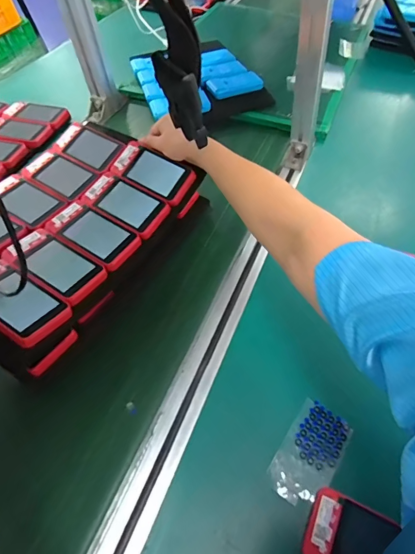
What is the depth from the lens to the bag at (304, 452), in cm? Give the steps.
Edge pixels: (333, 413), (284, 500)
Actual size across the line of sight ≈ 11.1 cm
Size in the image = √((333 − 284)² + (500 − 413)²) = 100 px
Focal length ≈ 380 px
Depth = focal length × actual size ÷ size in the image = 380 × 11.1 ÷ 100 = 42.2 cm
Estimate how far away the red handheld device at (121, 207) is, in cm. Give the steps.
Edge pixels: (92, 185), (160, 226)
Actual size across the line of sight ≈ 11.4 cm
Size in the image = √((160 − 92)² + (226 − 185)²) = 79 px
Depth = focal length × actual size ÷ size in the image = 380 × 11.4 ÷ 79 = 54.8 cm
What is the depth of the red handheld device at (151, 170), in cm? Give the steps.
Edge pixels: (127, 146), (198, 186)
Actual size across the line of sight ≈ 12.2 cm
Size in the image = √((198 − 127)² + (186 − 146)²) = 81 px
Depth = focal length × actual size ÷ size in the image = 380 × 12.2 ÷ 81 = 57.2 cm
